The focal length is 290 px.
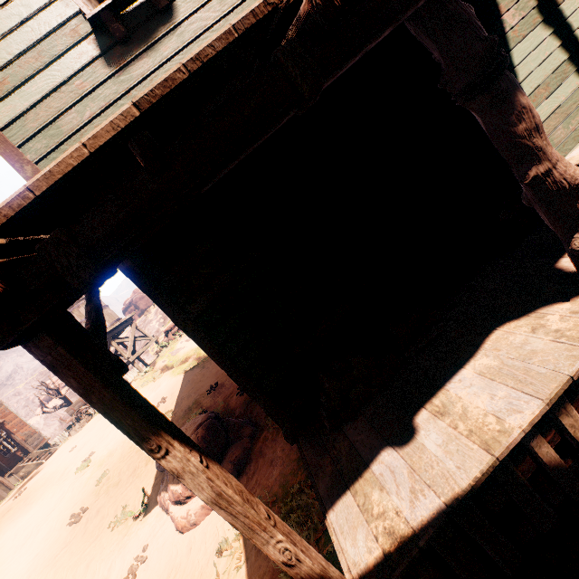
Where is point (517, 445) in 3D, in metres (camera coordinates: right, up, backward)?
(1.66, -1.14, -2.12)

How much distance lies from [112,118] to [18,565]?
13.7 m

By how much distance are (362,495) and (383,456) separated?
346 mm

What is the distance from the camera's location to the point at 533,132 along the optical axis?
6.45 ft

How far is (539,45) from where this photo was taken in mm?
4109

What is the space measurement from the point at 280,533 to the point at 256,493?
388 centimetres

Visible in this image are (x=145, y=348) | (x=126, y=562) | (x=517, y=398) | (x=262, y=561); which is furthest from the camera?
(x=145, y=348)

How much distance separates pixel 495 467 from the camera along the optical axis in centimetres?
196

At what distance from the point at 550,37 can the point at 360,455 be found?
6.15 metres

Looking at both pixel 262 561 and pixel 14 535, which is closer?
pixel 262 561

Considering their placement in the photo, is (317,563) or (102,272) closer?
(102,272)

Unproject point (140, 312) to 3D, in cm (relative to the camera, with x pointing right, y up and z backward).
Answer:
(-2521, -391, -4903)

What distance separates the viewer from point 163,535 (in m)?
6.14

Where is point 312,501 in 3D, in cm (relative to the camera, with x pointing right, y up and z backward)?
(31, -282, -385)

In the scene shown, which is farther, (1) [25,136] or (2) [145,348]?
(2) [145,348]

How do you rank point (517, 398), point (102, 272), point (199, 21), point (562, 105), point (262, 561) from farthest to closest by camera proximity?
point (562, 105) > point (262, 561) > point (199, 21) > point (517, 398) > point (102, 272)

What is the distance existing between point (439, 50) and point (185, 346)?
1939 cm

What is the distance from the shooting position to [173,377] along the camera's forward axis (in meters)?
15.4

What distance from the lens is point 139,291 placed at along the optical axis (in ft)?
164

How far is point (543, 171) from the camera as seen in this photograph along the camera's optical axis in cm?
204

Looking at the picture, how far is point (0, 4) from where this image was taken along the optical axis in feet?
9.48

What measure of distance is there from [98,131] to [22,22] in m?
3.44

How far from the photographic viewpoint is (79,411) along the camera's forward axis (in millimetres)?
18906
